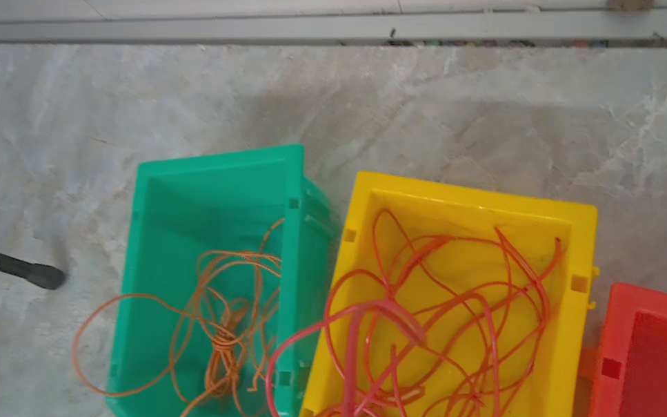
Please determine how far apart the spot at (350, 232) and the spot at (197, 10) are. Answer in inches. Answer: Approximately 12.1 inches.
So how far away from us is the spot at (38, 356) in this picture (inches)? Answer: About 16.4 inches.
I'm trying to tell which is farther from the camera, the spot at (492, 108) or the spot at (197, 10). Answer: The spot at (197, 10).
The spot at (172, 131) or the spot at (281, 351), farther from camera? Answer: The spot at (172, 131) is the farther one.
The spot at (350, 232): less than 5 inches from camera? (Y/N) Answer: N
